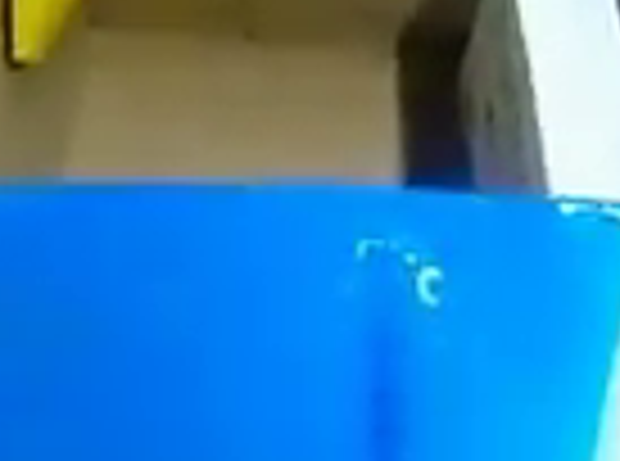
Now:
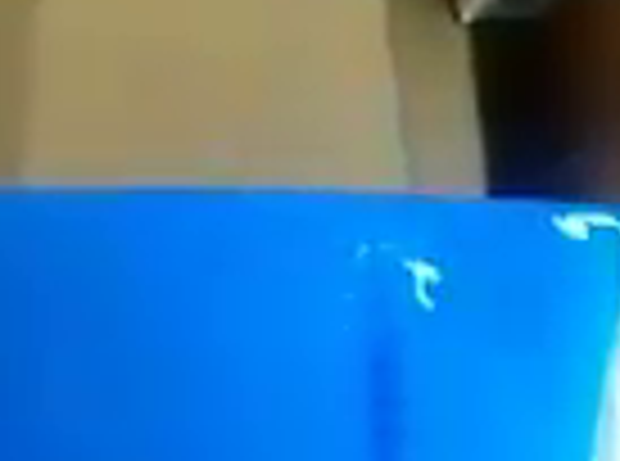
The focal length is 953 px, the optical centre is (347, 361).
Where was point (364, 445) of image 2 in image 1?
moved
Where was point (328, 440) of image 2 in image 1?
moved
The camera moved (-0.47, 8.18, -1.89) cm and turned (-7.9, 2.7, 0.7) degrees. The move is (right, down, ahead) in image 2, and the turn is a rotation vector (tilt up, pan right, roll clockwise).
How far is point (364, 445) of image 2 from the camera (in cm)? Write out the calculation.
Same point in image 1: it moved, so can't triangulate
Depth by eye ≈ 7.2 cm
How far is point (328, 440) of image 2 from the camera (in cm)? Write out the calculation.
Same point in image 1: it moved, so can't triangulate
Depth by eye ≈ 7.2 cm
